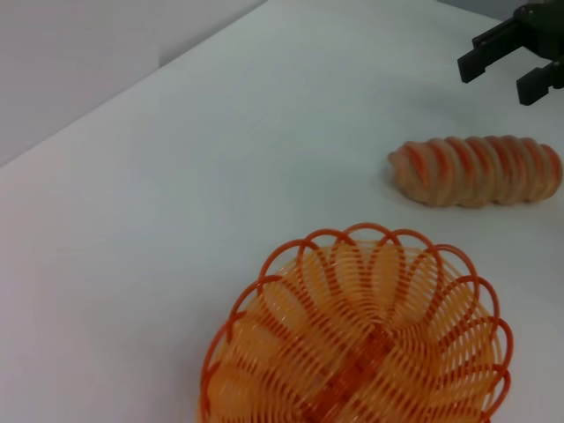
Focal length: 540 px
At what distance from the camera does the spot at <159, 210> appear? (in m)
The depth is 0.379 meters.
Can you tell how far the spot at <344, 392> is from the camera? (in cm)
28.4 centimeters or so.
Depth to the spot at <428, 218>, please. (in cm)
Depth: 40.8 centimeters.
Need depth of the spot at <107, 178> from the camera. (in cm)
The depth is 39.8 centimeters.
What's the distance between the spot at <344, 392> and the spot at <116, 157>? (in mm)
Estimated: 249 millimeters.
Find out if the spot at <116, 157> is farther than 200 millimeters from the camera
yes
